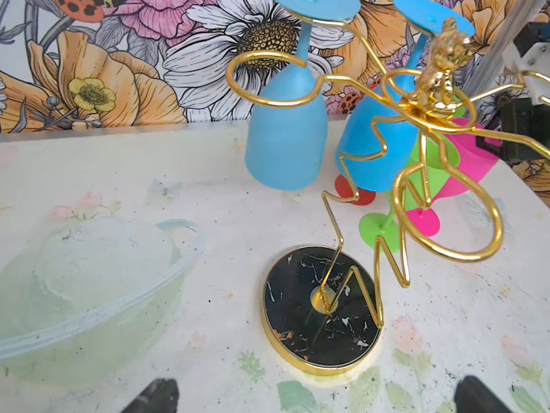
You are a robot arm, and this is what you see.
> Depth-wise, the spot at [442, 225] or the spot at [177, 323]: which comes first?
The spot at [177, 323].
> how far away is the spot at [487, 349] from the camera in this shot
Roughly is fine.
About 0.42 m.
> I'm trying to figure out if the spot at [2, 42] or the spot at [524, 391] is closer to the camera. Which?
The spot at [524, 391].
> what depth is the spot at [241, 222] at
Roughly is fine.
About 0.50 m.
> How far back from the lens is the spot at [135, 17]? Roughly is fine.
About 0.51 m.
